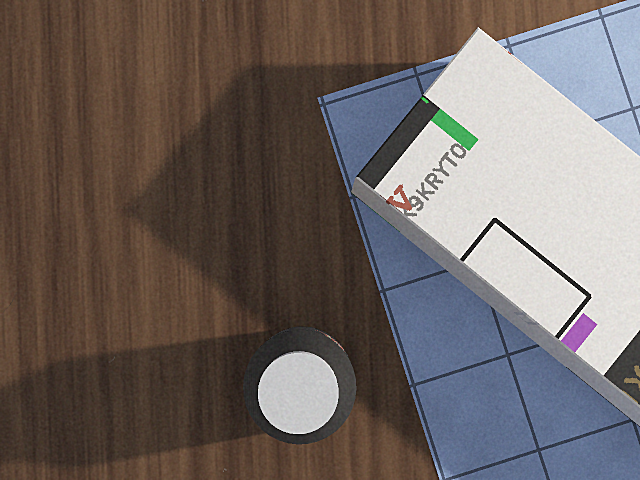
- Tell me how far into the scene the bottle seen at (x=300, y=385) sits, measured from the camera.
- 40.3 cm
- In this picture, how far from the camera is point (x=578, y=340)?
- 43.0 cm
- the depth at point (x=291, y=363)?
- 40.3 cm
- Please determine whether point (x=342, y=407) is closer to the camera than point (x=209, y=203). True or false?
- true
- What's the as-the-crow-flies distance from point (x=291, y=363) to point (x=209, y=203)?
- 12.1 cm
